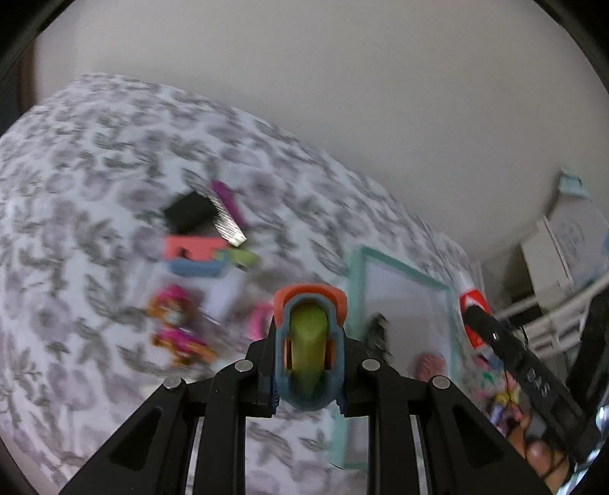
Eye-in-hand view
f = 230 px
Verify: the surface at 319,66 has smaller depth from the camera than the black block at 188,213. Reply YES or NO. NO
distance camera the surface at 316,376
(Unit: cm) Approx. 6.4 centimeters
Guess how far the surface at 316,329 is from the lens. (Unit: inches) Approx. 2.6 inches
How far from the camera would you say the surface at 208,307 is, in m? Approx. 0.229 meters
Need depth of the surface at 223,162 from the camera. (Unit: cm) Approx. 31.6 centimeters
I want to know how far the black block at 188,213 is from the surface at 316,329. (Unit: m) Approx. 0.225 meters
